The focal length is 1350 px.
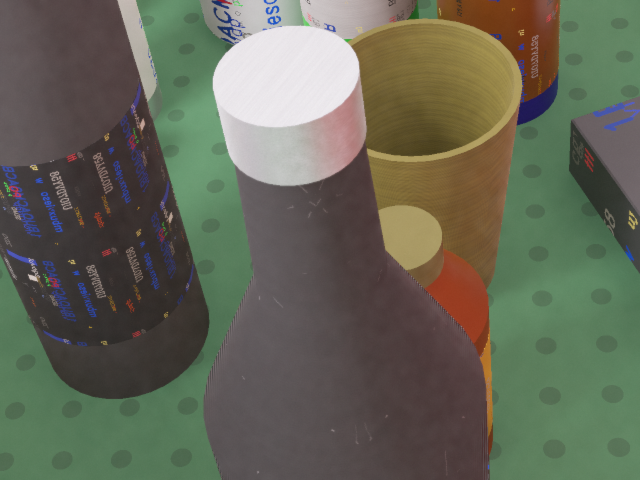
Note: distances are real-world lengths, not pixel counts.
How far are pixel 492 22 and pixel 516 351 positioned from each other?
0.506ft

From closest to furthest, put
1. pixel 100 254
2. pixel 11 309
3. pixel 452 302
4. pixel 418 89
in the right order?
pixel 452 302 < pixel 100 254 < pixel 418 89 < pixel 11 309

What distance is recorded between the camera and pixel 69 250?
519 mm

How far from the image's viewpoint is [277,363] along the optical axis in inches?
12.63

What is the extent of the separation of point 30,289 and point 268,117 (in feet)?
1.00

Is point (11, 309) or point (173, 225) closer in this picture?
point (173, 225)

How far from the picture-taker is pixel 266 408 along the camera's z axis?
32.9 centimetres

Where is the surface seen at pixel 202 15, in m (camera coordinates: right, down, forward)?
(-0.066, -0.127, 0.761)

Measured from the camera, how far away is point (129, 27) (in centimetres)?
66.2

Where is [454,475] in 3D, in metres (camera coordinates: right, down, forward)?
(0.034, 0.060, 0.344)

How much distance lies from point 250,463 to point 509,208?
329 millimetres

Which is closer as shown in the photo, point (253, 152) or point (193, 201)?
point (253, 152)

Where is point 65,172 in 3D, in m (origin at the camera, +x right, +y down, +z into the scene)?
(-0.092, -0.024, 0.488)

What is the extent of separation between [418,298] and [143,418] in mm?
282

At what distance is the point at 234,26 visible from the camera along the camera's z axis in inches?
28.47

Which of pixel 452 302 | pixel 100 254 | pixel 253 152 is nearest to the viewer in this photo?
pixel 253 152

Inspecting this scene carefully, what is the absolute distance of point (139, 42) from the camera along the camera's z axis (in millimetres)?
675

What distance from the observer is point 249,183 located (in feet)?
0.93

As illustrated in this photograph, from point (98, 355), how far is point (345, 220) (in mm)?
303

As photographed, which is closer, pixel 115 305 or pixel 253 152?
pixel 253 152

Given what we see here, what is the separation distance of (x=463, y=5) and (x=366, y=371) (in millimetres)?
341

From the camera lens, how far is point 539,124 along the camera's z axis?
2.216 ft

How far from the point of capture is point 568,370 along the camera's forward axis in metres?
0.58
